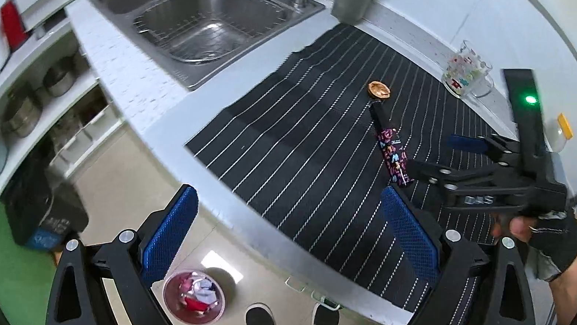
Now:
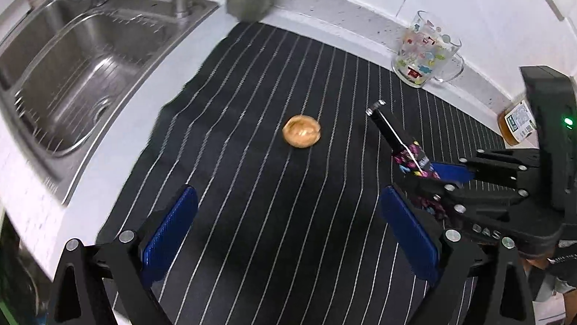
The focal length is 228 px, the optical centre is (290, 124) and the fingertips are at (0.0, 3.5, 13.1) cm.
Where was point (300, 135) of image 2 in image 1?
[377, 93]
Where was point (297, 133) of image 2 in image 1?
[376, 91]
